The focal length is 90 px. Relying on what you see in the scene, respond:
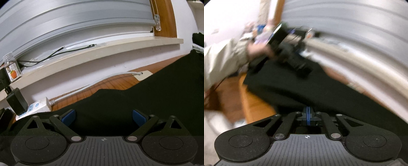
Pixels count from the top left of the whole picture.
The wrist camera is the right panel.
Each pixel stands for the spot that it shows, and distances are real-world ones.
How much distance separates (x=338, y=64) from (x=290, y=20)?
2.486 ft

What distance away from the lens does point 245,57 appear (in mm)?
258

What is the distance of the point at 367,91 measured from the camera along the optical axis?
0.362 m

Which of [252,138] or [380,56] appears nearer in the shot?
[252,138]

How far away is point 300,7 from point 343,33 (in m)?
0.548

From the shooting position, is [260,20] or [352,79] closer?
[352,79]

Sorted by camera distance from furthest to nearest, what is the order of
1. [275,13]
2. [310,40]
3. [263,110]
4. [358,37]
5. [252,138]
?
1. [275,13]
2. [310,40]
3. [358,37]
4. [263,110]
5. [252,138]

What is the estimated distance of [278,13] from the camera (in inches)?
36.52

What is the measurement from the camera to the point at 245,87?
0.233 metres

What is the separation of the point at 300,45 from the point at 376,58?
44.1 cm

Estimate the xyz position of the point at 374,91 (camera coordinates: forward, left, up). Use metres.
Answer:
(0.344, -0.289, -0.028)

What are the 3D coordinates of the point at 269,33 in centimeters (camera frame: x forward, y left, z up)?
(54.7, 26.9, 35.9)

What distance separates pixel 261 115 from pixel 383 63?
52.8cm

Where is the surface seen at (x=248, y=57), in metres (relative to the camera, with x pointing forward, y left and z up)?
(0.266, 0.202, 0.096)

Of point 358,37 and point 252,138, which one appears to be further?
point 358,37

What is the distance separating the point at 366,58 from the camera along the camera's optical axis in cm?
41.8

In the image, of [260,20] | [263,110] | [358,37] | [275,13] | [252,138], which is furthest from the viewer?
[260,20]

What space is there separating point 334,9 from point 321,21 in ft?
0.463

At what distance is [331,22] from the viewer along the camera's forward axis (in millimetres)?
502

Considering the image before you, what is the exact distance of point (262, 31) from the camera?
101.4 cm

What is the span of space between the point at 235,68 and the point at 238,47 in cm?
7.4

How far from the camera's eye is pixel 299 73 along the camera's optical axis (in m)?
0.303

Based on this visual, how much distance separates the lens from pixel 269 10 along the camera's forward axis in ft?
3.667
